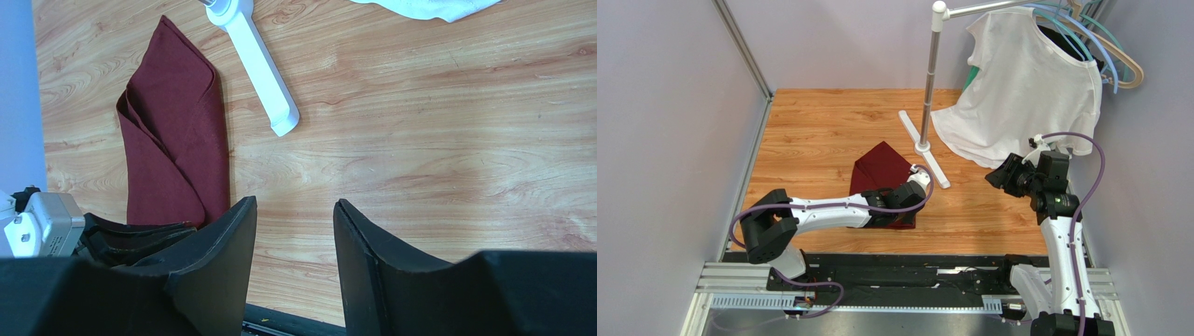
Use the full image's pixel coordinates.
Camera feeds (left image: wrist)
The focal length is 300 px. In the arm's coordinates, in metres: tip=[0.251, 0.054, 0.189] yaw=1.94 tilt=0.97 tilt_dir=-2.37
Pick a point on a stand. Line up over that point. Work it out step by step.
Stand: pixel (262, 63)
Spot straight below the gripper: (383, 180)
Error right in the picture ≈ -0.132 m
Error up in the picture ≈ 0.133 m
Picture right, in the arm's axes = (cos(yaw), sin(yaw)) = (cos(1.94), sin(1.94)) = (-0.361, 0.933)
Picture up, in the arm's axes = (-sin(yaw), cos(yaw)) = (-0.933, -0.361)
Move = error right × picture right + error up × picture up = -0.132 × (-0.361, 0.933) + 0.133 × (-0.933, -0.361) = (-0.076, -0.171) m
Goal = tip + move = (0.251, 0.054) + (-0.076, -0.171) = (0.175, -0.117) m
Length of the move = √((-0.076)² + (-0.171)²) = 0.187 m
Already lined up (within 0.02 m)? 0.187 ≥ 0.02, so no
